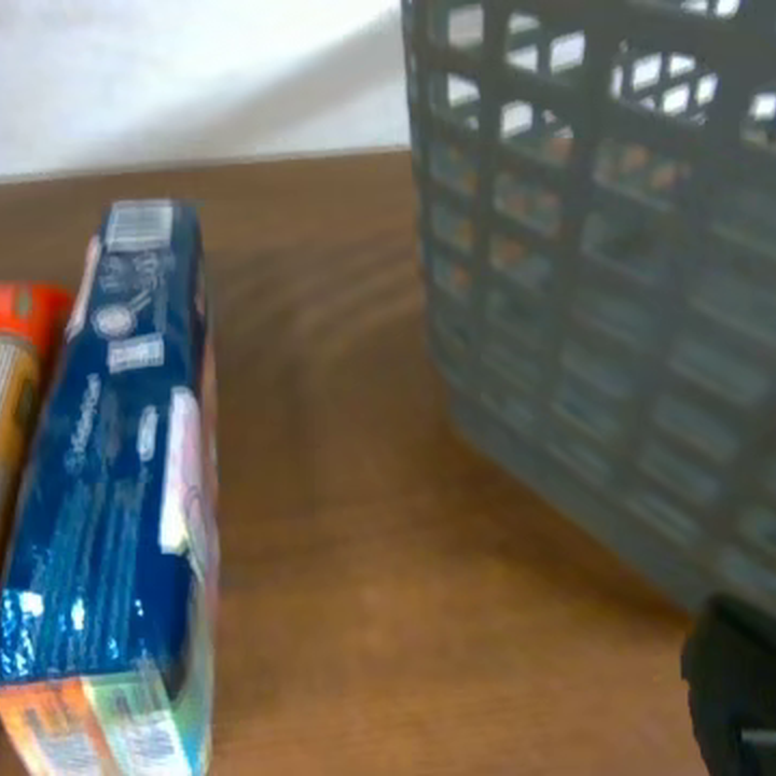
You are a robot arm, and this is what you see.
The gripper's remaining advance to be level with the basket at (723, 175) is 9.2 cm.
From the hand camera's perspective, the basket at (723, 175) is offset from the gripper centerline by 4.6 cm up.
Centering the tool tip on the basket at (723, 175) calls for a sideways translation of 8.6 cm to the right.
